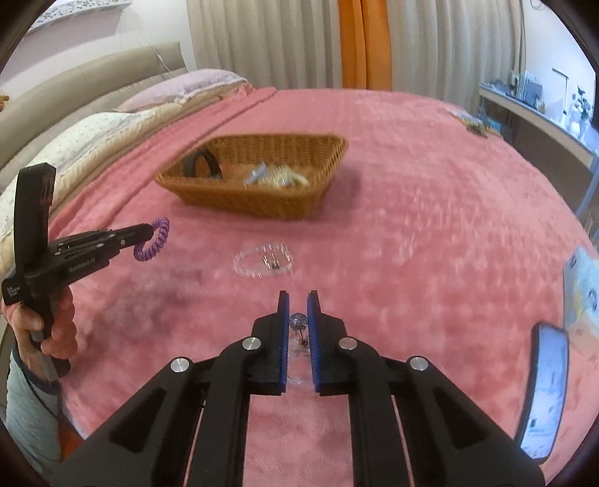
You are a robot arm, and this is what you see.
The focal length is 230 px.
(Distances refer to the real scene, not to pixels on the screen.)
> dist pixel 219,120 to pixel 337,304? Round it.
Approximately 78 centimetres
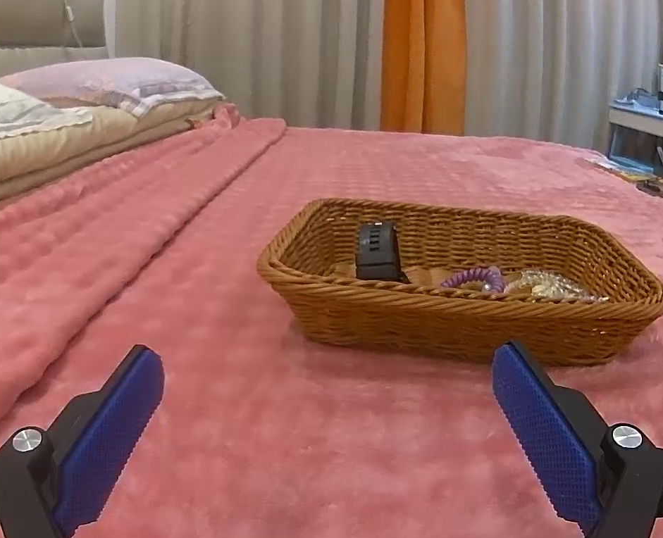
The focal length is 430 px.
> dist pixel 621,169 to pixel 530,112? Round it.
Approximately 108 centimetres
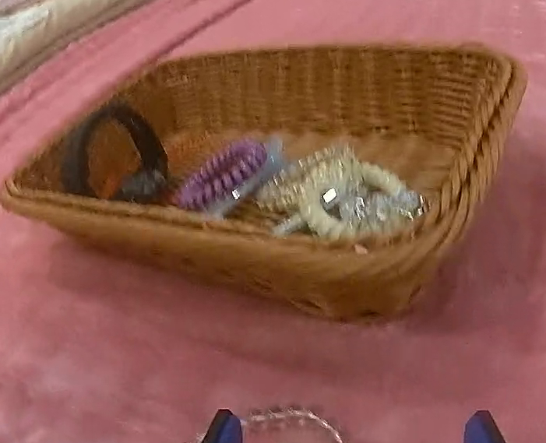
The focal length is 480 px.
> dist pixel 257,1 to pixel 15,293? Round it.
Approximately 66 centimetres
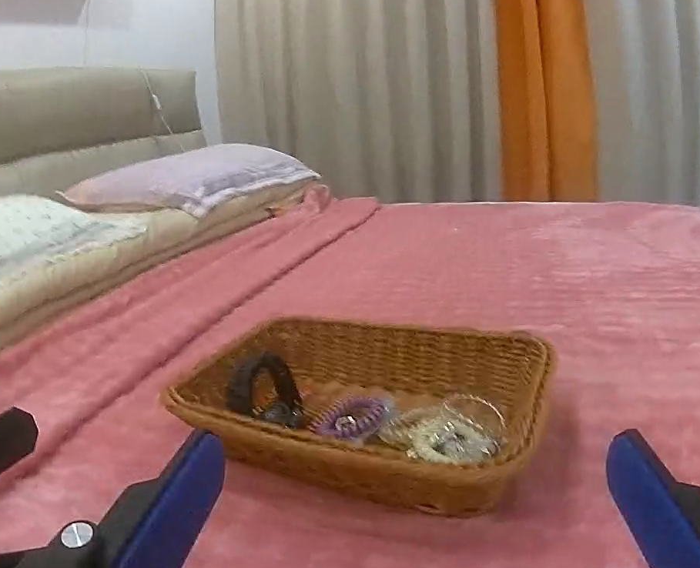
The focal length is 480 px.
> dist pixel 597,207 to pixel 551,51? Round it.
Approximately 93 centimetres
